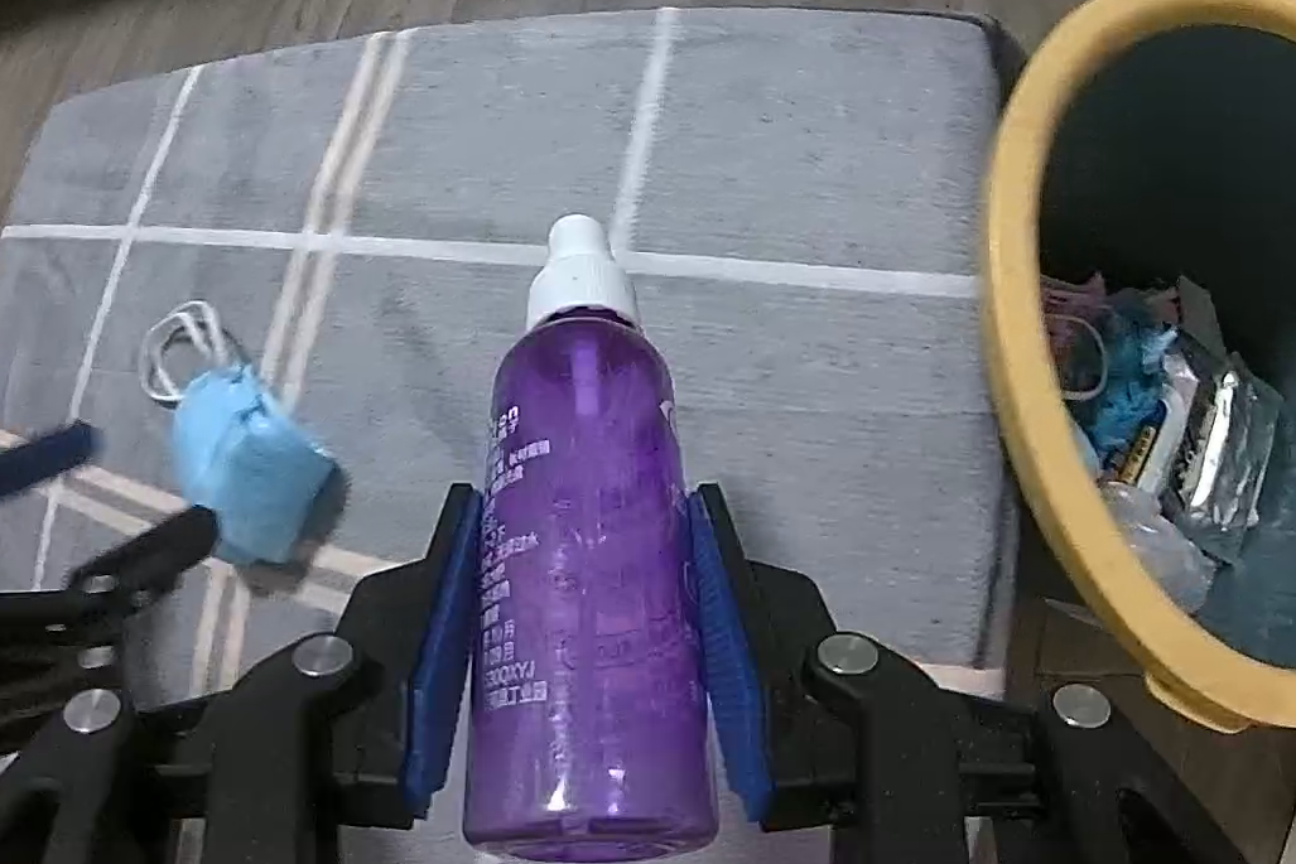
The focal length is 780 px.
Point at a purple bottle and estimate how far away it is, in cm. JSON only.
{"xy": [584, 686], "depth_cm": 8.4}
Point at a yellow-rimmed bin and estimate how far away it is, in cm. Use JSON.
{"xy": [1209, 128], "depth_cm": 24.2}
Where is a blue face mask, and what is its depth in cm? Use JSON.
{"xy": [249, 464], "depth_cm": 24.0}
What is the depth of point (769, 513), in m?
0.22
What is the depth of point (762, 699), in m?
0.07
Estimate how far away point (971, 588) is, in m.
0.19
